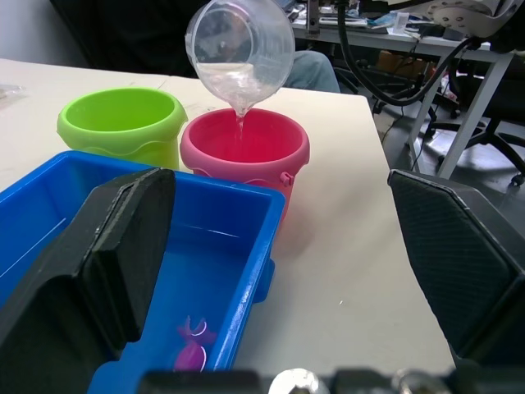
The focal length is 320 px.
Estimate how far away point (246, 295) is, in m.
0.168
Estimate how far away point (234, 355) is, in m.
0.147
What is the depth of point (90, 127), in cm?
32.5
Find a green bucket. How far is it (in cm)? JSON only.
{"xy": [116, 119], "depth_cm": 34.3}
